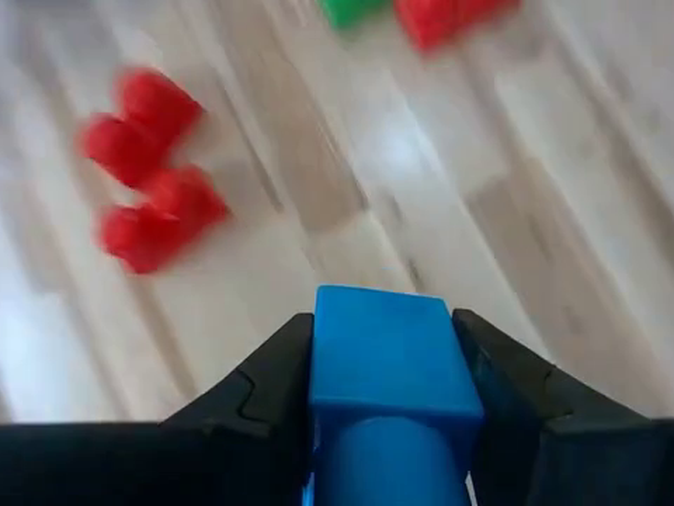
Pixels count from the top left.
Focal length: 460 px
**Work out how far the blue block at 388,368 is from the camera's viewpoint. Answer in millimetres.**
79

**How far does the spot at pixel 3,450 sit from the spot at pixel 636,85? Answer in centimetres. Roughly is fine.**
29

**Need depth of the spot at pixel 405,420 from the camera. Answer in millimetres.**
71

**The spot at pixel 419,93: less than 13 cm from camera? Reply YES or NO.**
NO.

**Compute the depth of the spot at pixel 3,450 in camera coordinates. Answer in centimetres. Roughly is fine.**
3

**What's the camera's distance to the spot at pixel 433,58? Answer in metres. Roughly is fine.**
0.25

